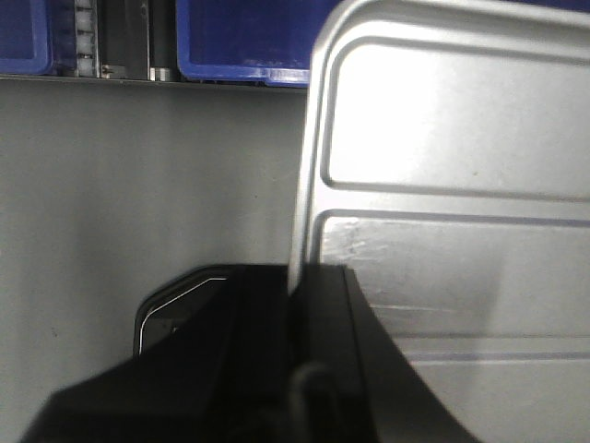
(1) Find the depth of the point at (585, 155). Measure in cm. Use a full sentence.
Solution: Along the camera's viewing axis, the point at (585, 155) is 14.0 centimetres out.
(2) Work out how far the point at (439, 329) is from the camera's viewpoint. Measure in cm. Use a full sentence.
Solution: In this image, the depth of the point at (439, 329) is roughly 14.4 centimetres.
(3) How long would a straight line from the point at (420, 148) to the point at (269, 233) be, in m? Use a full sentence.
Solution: A string stretched from the point at (420, 148) to the point at (269, 233) would measure 0.937 metres.
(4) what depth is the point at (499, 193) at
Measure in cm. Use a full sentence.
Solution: The camera is separated from the point at (499, 193) by 13.8 centimetres.
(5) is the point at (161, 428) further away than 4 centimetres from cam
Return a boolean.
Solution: True
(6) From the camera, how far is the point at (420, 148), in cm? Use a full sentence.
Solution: The range from the camera to the point at (420, 148) is 13.2 centimetres.
